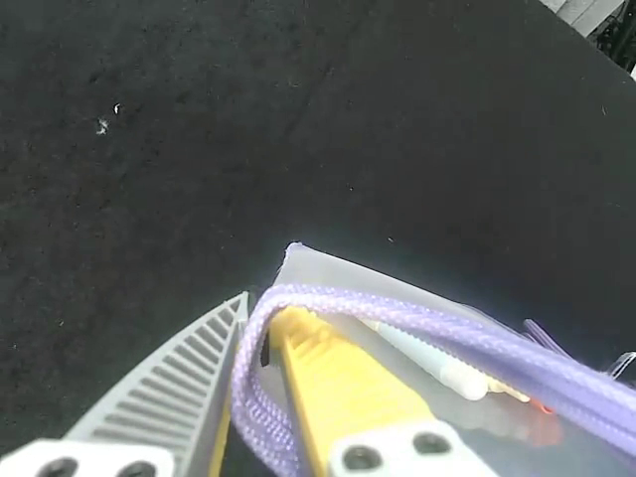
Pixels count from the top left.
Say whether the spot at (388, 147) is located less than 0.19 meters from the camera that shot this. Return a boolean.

False

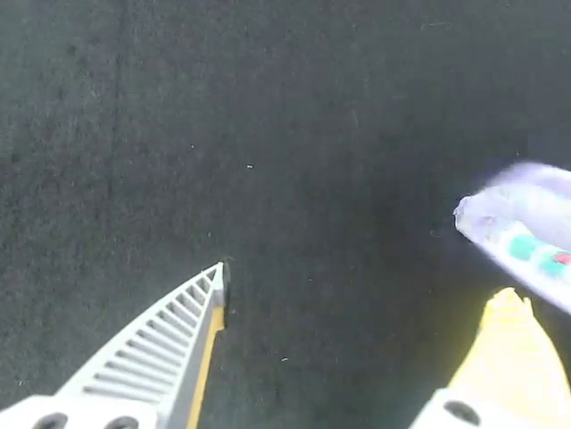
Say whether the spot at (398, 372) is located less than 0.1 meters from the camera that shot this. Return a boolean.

False

